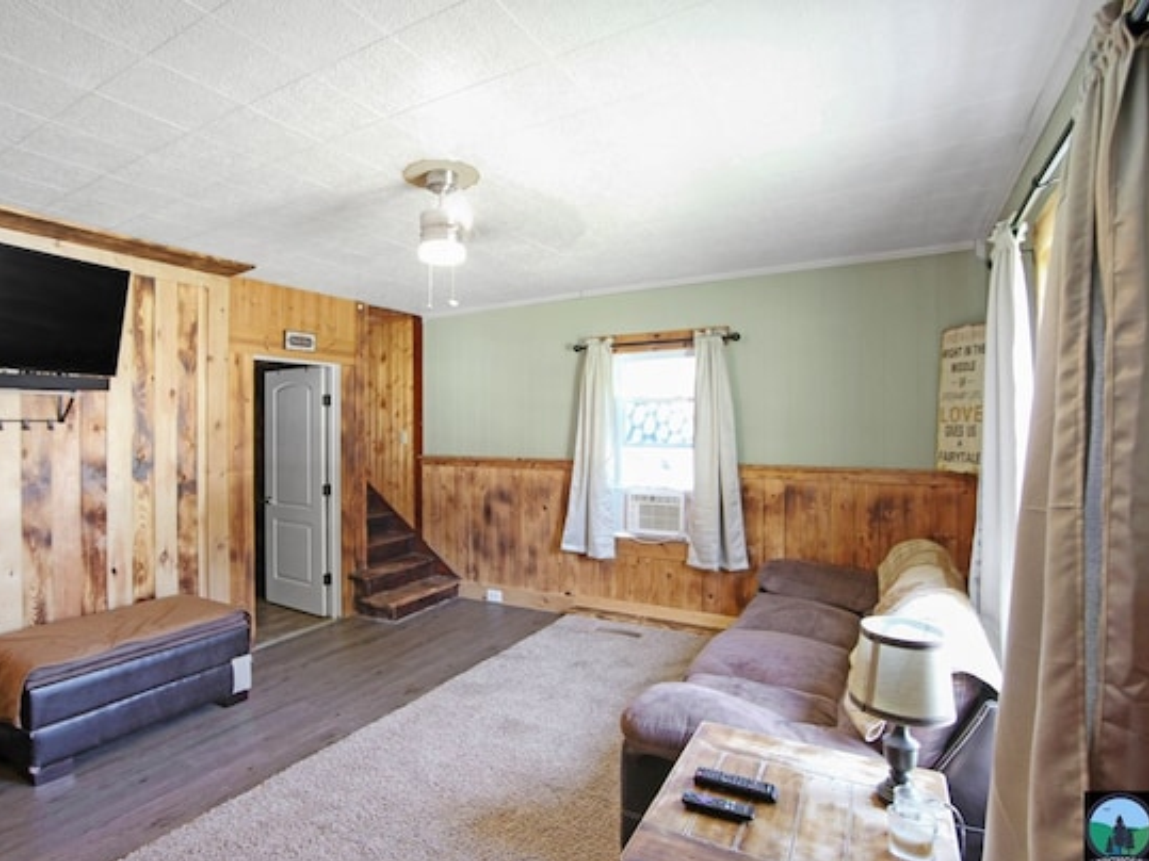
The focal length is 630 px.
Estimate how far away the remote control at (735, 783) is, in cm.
155.3
